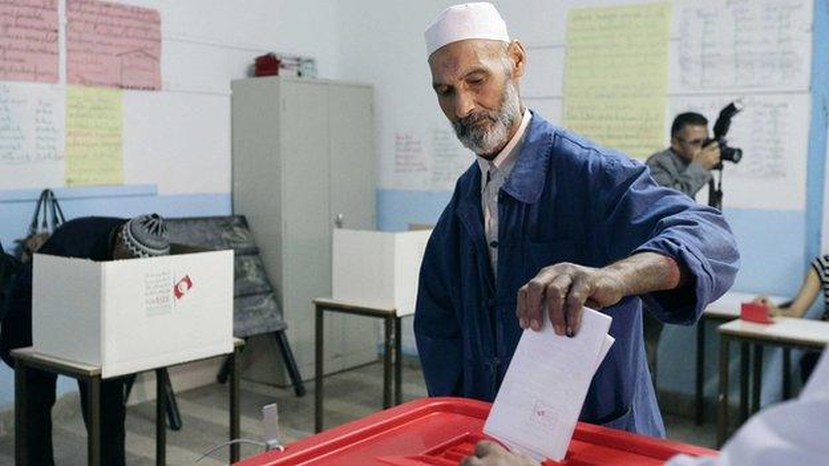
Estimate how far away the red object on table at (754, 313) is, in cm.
374.0
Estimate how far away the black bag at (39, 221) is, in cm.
414.5
